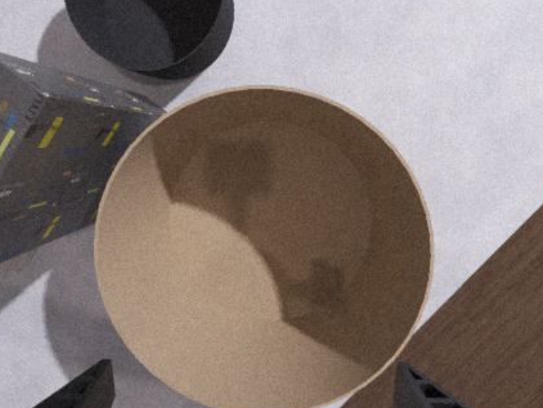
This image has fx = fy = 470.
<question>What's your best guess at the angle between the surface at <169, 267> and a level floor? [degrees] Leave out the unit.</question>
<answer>80</answer>
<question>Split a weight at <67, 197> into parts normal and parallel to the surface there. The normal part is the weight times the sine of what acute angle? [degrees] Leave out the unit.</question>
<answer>0</answer>
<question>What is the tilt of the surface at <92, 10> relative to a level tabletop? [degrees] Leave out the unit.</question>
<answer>88</answer>
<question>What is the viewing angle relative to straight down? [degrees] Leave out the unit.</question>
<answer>8</answer>
